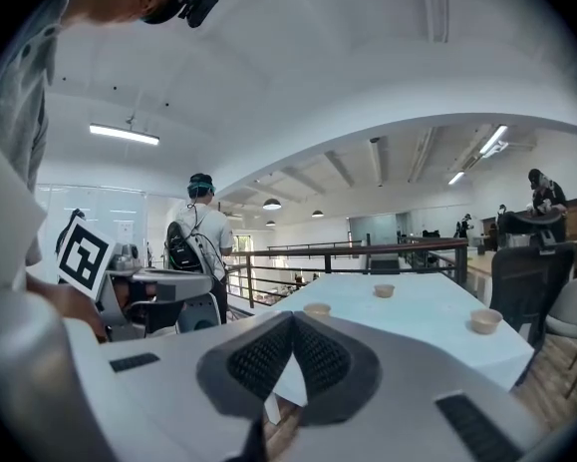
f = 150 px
<question>Distance from point (215, 139) to point (413, 257)? (in cm)</question>
<answer>~560 cm</answer>
<question>Please report the distance between the lens and point (403, 146). (in cm)</question>
<answer>~333 cm</answer>
<question>Which would the camera see as farther away: point (259, 184) or point (413, 257)?</question>
<answer>point (259, 184)</answer>
<question>So is point (215, 139) further from the camera than 200 cm, would you say? (Y/N)</question>
<answer>Y</answer>
<question>Is point (322, 142) at less than 300 cm from the camera? (Y/N)</question>
<answer>Y</answer>
<question>how far away is point (232, 143) from the camera in this shot
(in cm)</question>
<answer>~261 cm</answer>
<question>Check whether the distance from the camera to point (192, 141) is below 640 cm. (Y/N)</question>
<answer>Y</answer>
<question>How much distance lies between point (322, 142) and point (232, 143), point to point? (in cm)</question>
<answer>~195 cm</answer>
